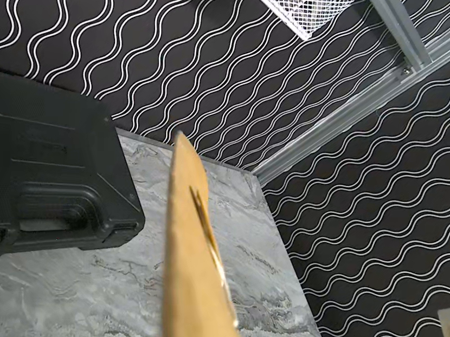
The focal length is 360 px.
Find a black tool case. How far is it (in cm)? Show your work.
Pixel: (19, 179)
Edges: (12, 75), (30, 250)
Apparent span = sqrt((30 - 12)^2 + (250 - 75)^2) = 176 px
Actual span ≈ 18.4 cm
Depth = focal length * actual span / apparent span = 360 * 18.4 / 176 = 37.6 cm
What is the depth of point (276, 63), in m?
0.627
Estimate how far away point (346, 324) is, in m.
0.756
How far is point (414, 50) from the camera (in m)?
0.648
